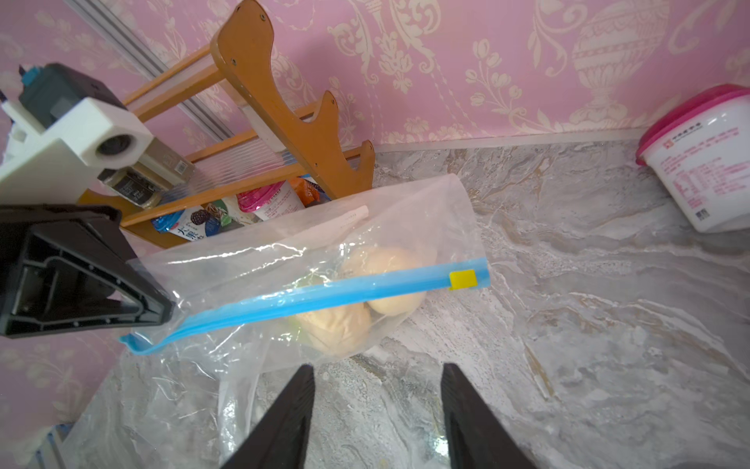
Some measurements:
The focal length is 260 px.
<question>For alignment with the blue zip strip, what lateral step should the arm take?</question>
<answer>56 mm to the left</answer>
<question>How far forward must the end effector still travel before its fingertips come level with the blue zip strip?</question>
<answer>62 mm</answer>
